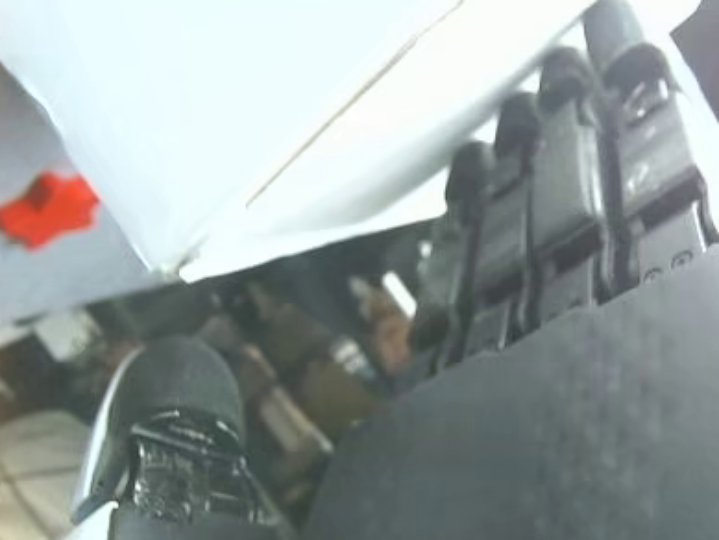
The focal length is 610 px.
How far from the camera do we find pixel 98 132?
0.114 meters

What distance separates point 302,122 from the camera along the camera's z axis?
0.086m

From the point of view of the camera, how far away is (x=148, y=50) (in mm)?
97

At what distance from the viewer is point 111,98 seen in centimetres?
10.9

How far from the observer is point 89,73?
11.1 centimetres

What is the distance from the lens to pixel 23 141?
33.3cm

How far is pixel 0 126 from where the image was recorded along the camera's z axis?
313 millimetres

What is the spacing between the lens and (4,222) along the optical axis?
0.377 m

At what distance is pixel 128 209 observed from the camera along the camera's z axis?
11.5 centimetres
